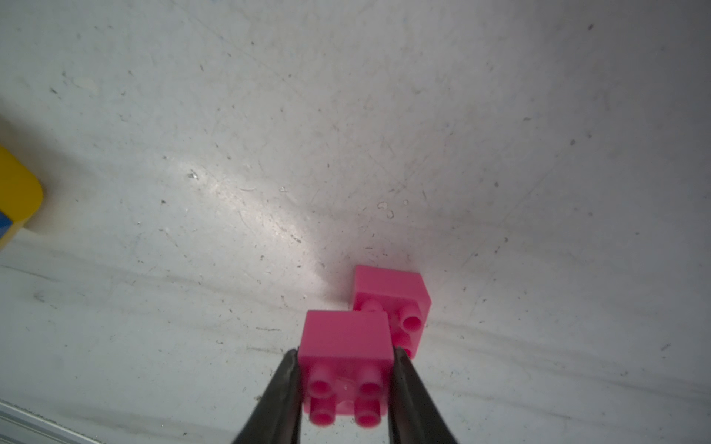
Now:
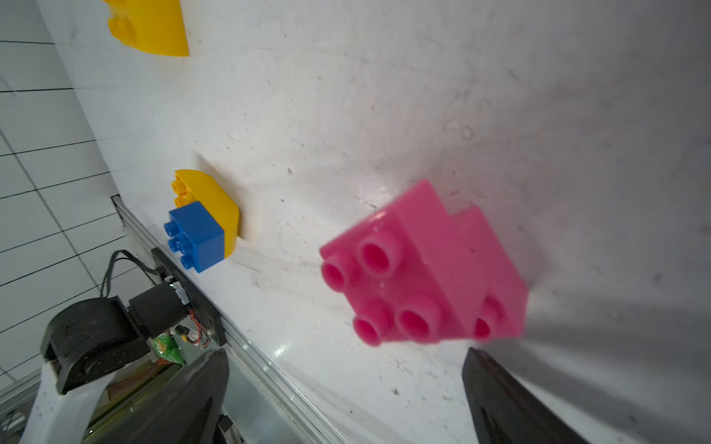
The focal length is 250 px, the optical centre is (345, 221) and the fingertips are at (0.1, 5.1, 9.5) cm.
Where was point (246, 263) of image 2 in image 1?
[23, 267]
